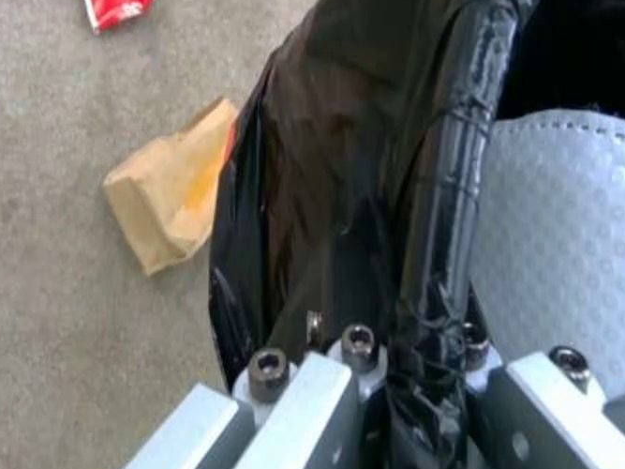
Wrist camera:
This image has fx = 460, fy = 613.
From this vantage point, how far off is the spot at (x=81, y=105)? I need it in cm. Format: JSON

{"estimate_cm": 51.2}

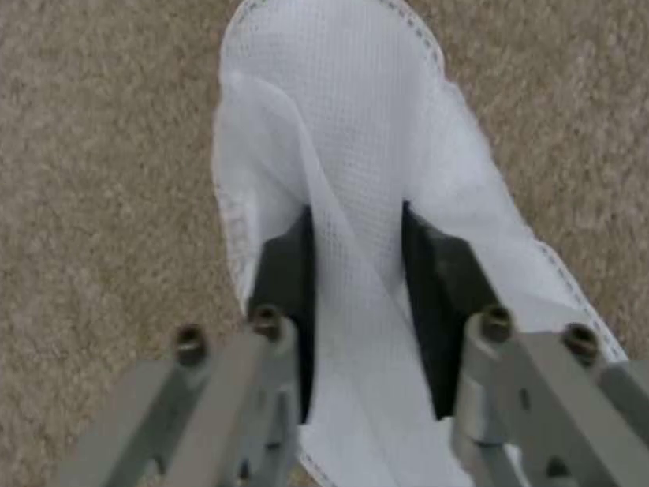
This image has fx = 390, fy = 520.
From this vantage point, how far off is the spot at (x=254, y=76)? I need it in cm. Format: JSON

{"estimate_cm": 11.3}

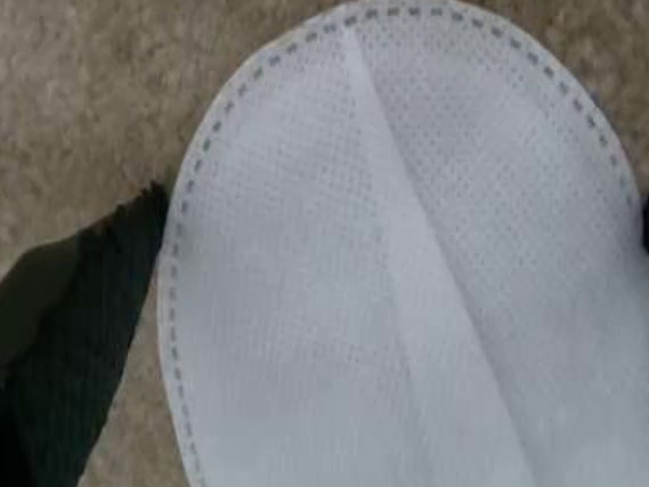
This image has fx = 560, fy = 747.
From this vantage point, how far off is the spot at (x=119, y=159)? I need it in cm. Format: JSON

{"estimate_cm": 12.4}

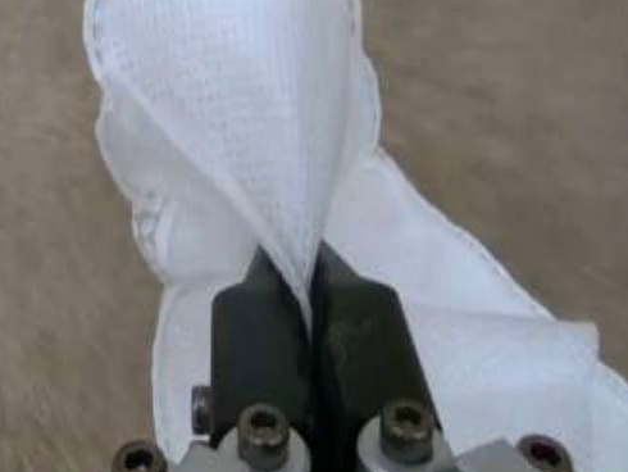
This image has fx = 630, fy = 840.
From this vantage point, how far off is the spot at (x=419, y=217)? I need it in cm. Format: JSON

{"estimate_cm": 22.7}

